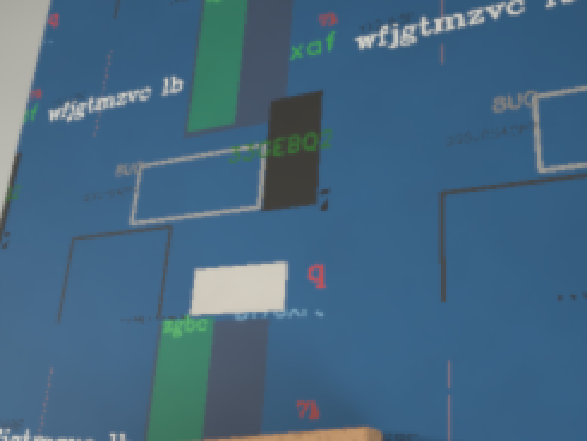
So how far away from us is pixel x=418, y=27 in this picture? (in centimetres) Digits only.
35.0
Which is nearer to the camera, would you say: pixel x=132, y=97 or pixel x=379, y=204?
pixel x=379, y=204
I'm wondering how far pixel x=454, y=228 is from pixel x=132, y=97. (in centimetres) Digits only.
26.3
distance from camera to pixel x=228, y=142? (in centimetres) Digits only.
36.9
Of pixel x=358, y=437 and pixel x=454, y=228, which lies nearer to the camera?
pixel x=358, y=437
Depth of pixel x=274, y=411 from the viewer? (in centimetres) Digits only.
27.7
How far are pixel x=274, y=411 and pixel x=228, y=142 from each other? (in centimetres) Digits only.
18.0
